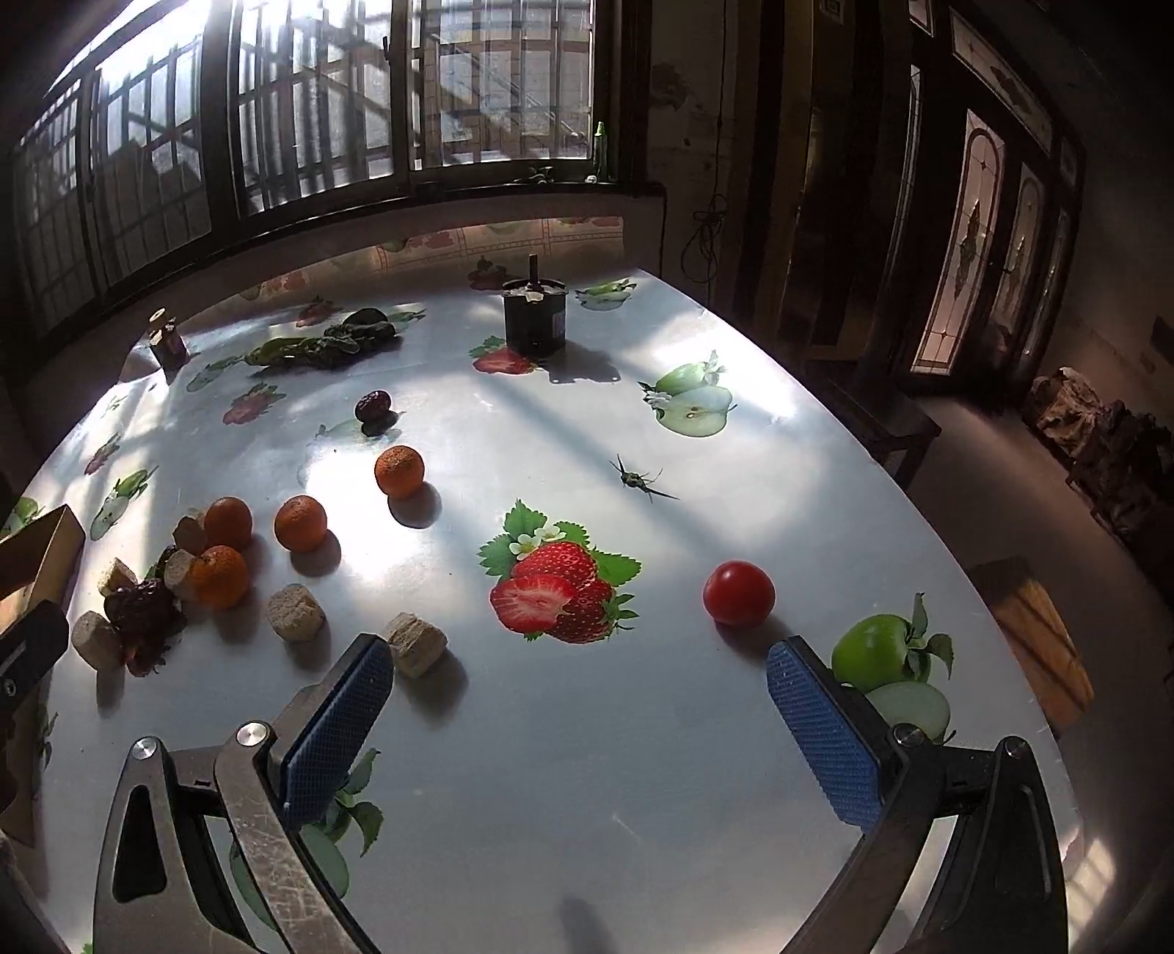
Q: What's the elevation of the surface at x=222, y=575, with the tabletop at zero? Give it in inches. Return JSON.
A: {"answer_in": 0.9}
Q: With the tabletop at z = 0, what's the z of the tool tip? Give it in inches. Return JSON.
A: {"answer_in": 2.4}
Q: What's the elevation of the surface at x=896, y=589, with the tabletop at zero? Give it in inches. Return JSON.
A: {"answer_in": 0.8}
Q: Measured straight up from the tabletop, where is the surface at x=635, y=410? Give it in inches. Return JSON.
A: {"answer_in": 0.0}
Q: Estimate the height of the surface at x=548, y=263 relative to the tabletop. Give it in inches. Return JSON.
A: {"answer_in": 0.7}
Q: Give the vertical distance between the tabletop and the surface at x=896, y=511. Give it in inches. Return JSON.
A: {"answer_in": 1.4}
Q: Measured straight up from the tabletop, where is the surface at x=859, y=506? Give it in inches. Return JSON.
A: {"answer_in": 1.1}
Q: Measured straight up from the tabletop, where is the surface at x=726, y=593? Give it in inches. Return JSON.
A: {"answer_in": 0.8}
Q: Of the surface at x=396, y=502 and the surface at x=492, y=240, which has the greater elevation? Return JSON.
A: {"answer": "surface at x=492, y=240"}
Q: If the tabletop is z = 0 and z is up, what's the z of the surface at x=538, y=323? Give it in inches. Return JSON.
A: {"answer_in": 1.1}
